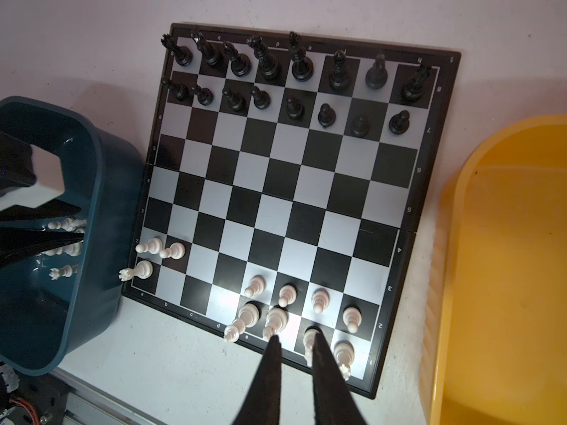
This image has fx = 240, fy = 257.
jaw tip to the empty yellow tray @ (x=537, y=258) distance: 221 mm
